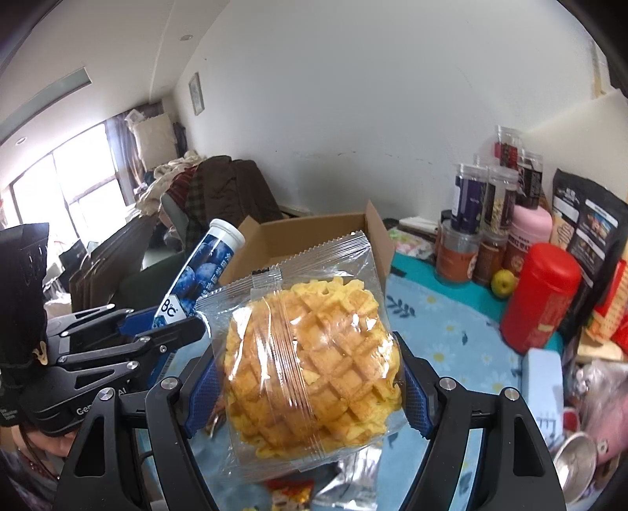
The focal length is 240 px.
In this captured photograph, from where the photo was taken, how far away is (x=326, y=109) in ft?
2.34

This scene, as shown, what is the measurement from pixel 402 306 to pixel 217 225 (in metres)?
0.33

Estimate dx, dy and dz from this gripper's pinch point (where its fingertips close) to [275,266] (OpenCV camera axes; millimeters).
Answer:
(-21, -37, 6)

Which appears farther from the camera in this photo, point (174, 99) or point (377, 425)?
point (174, 99)

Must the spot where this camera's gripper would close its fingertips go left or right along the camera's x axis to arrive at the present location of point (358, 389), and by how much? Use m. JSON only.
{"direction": "right", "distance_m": 0.017}

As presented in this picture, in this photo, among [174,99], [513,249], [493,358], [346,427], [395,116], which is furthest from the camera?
[174,99]

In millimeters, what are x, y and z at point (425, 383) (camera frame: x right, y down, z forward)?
(42, 42, 74)

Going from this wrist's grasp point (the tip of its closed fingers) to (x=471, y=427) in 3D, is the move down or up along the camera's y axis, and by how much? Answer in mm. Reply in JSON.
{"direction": "down", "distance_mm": 20}

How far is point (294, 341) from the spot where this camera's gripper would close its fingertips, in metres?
0.04

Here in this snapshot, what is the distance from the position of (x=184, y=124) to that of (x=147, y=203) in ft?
4.23

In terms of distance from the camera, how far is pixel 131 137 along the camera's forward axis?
84.50 inches

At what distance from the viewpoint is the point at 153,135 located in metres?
2.12

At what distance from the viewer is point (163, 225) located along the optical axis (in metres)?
1.56

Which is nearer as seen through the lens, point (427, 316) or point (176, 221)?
point (427, 316)

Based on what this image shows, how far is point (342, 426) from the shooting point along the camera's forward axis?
77 mm

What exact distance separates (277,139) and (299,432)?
1159mm

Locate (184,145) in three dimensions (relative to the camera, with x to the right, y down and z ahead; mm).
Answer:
(-1518, -1486, 2371)

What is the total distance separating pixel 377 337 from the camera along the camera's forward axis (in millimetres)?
91

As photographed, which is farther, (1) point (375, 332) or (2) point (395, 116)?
(2) point (395, 116)

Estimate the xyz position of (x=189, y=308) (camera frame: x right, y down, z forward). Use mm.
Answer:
(-90, 30, 163)

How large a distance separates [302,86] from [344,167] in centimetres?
37.3

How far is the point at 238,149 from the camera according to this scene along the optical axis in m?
1.37

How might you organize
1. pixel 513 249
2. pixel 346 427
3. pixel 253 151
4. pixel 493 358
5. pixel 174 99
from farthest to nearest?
pixel 174 99 → pixel 253 151 → pixel 513 249 → pixel 493 358 → pixel 346 427

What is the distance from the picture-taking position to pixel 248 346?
0.10 metres

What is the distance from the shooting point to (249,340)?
0.10 m

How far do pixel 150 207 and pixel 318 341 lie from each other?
6.640ft

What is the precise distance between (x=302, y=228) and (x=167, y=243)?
4.505 feet
